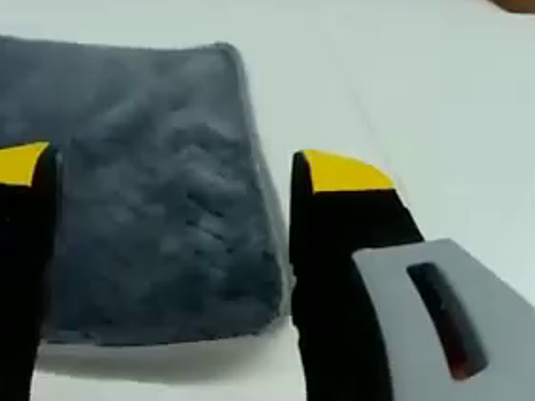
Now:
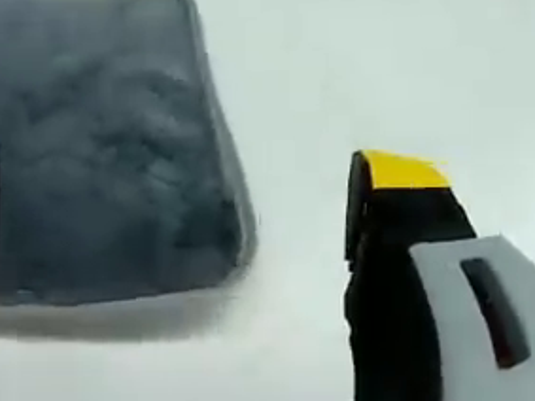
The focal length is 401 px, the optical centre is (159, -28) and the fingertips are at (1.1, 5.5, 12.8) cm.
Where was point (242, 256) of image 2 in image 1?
[283, 306]
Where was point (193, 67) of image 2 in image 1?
[240, 123]
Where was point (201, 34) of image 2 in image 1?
[247, 89]
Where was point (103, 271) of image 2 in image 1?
[148, 316]
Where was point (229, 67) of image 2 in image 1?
[272, 119]
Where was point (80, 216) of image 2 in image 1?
[127, 264]
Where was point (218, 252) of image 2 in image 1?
[261, 302]
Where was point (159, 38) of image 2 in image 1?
[206, 94]
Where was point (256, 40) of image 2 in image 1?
[299, 96]
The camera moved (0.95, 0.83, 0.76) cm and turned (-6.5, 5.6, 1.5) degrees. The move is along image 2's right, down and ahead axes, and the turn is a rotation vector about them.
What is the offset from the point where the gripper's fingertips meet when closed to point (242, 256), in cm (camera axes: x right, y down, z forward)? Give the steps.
Match in image 1: (283, 306)
Lens distortion: too large to triangulate
Depth by eye ≈ 14.0 cm
Right of the camera ≈ 3.6 cm
Down from the camera ≈ 12.4 cm
From the fingertips = (right, down, depth) - fingertips = (3.6, 12.4, 14.0) - (1.1, 5.5, 12.8) = (2.5, 6.9, 1.2) cm
Between the fingers? no
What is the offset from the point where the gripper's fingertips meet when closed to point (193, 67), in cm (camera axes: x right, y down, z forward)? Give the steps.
Match in image 1: (240, 123)
Lens distortion: too large to triangulate
Depth by eye ≈ 28.2 cm
Right of the camera = (x - centre x) * depth / focal length = (193 - 159) * 28.2 / 401 = 2.4 cm
Down from the camera = (y - centre y) * depth / focal length = (67 - (-28)) * 28.2 / 401 = 6.7 cm
From the fingertips = (right, down, depth) - fingertips = (2.4, 6.7, 28.2) - (1.1, 5.5, 12.8) = (1.3, 1.2, 15.4) cm
Between the fingers? no
